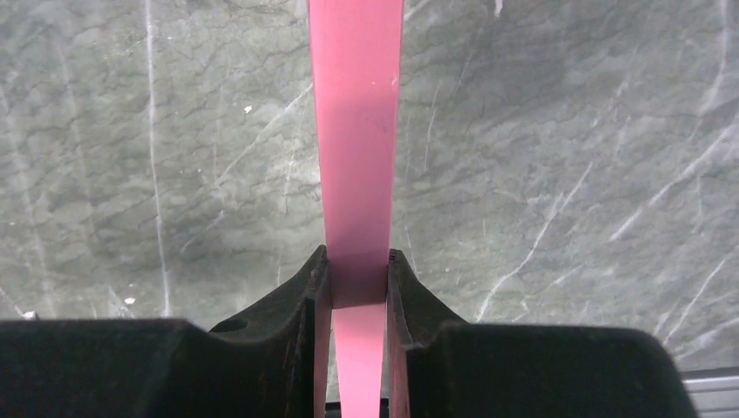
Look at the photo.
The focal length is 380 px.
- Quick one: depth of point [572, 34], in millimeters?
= 174
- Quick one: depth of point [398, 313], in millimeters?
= 83
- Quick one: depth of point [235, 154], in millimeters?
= 207
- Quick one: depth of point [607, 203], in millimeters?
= 219
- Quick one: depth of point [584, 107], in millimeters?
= 191
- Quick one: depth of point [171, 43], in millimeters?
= 178
